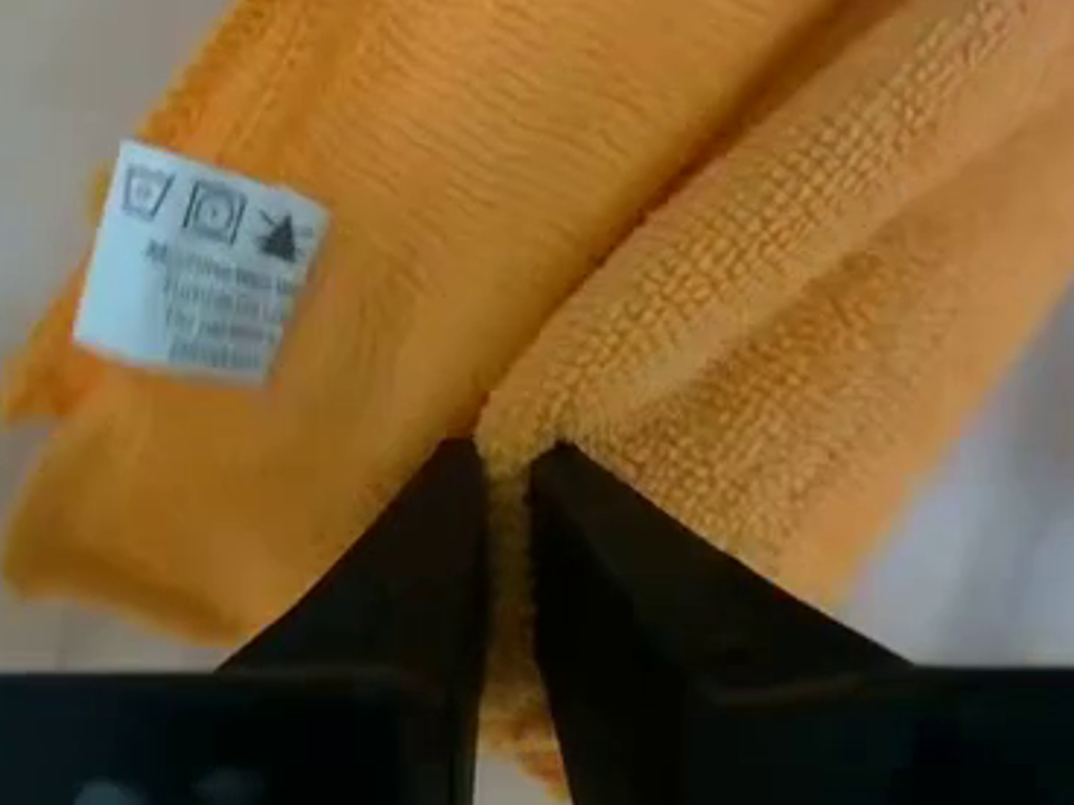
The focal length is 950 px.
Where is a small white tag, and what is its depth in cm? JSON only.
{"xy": [208, 237], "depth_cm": 11.2}
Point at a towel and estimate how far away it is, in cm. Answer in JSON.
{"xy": [766, 363], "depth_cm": 11.8}
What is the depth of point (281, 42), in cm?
11.8
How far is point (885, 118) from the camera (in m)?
0.11
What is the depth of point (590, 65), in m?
0.12
